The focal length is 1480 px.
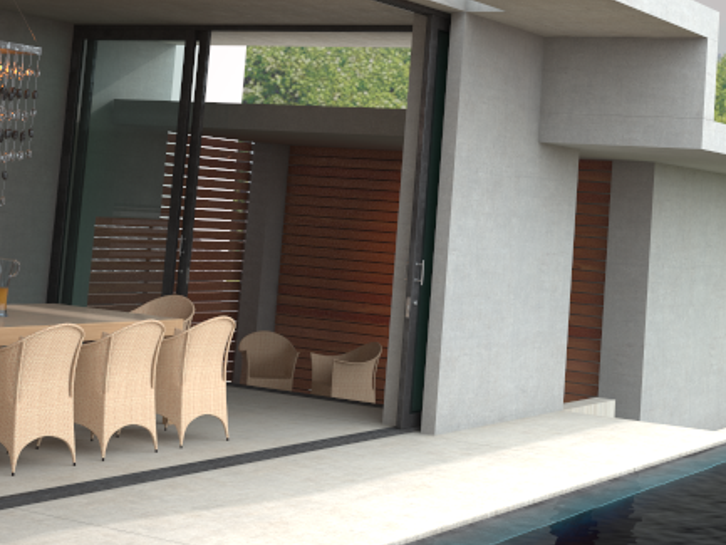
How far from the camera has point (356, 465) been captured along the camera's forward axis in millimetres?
10111

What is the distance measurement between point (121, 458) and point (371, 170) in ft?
26.3

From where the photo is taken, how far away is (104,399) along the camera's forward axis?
962 cm

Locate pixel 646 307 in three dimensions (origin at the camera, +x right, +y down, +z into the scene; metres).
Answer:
(2.88, 0.36, 15.07)

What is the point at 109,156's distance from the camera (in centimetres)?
1445

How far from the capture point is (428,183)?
1164 cm

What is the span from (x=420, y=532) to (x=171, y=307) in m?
4.53

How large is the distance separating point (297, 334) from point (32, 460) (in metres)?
8.38

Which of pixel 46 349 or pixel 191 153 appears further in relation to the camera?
pixel 191 153

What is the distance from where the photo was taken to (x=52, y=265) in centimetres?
1478

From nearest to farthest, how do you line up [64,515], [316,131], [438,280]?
[64,515] → [438,280] → [316,131]

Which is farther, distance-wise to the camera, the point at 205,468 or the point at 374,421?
the point at 374,421

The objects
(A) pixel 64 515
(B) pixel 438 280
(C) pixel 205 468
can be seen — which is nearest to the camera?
(A) pixel 64 515

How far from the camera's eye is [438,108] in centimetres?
1167

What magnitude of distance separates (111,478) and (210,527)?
3.92 ft

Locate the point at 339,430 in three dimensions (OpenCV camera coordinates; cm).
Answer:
(-16, 115, 1141)

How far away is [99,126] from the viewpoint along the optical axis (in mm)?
14526

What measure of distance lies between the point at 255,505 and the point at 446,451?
2518 mm

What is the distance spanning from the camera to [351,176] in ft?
57.1

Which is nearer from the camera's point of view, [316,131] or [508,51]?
[508,51]

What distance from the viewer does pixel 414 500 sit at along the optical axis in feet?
29.6

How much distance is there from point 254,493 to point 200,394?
1.56 meters

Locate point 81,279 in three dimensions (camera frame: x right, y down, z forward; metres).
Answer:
(-2.66, 0.03, 14.61)
